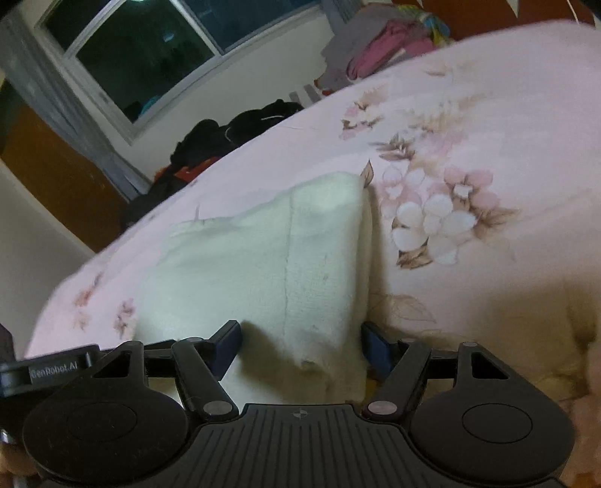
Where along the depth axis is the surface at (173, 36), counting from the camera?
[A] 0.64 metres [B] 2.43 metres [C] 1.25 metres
[C] 1.25 metres

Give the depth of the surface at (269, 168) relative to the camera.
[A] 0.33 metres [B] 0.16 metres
[A] 0.33 metres

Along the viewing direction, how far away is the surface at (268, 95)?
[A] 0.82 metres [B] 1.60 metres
[B] 1.60 metres

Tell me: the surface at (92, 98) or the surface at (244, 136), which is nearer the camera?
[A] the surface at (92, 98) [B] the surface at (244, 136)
[B] the surface at (244, 136)

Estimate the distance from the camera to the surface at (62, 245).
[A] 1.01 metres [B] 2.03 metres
[B] 2.03 metres

